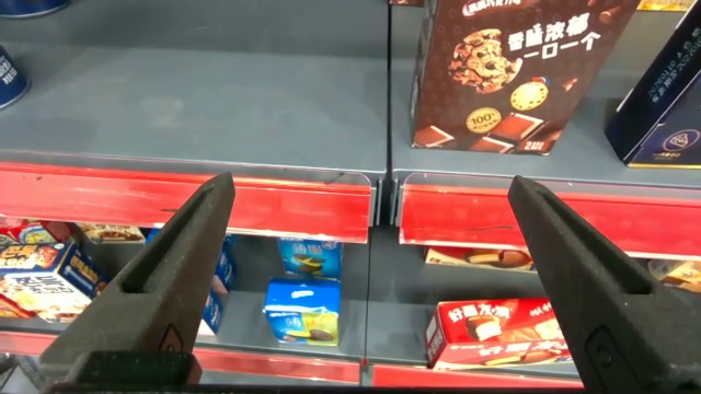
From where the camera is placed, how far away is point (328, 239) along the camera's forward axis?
0.806 ft

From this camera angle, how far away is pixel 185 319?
0.085 meters

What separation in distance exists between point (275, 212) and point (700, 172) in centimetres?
27.8

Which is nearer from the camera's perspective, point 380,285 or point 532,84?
point 532,84

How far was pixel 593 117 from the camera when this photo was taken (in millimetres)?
264

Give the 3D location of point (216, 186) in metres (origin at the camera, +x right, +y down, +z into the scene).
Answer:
(-0.041, -0.003, 0.111)

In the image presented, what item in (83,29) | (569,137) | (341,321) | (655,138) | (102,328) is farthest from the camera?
(341,321)

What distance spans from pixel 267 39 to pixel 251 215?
18.6cm

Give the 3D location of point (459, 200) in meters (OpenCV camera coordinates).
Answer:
(0.070, 0.003, 0.228)

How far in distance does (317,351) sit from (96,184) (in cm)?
41.6

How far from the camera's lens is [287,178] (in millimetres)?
237

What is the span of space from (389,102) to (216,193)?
0.651ft

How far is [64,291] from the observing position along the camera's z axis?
1.656 ft

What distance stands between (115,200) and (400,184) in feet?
0.634

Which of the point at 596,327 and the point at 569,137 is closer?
the point at 596,327

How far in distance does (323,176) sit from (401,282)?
43.5 cm

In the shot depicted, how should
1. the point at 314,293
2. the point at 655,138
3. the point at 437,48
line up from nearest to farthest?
1. the point at 437,48
2. the point at 655,138
3. the point at 314,293

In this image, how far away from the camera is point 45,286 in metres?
0.492

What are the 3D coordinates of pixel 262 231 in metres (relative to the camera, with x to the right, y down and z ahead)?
(-0.060, 0.024, 0.246)

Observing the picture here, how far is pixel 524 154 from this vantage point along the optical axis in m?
0.240

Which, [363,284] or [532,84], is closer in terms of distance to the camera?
[532,84]

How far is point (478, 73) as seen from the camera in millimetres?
198

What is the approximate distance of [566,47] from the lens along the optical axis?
183 mm
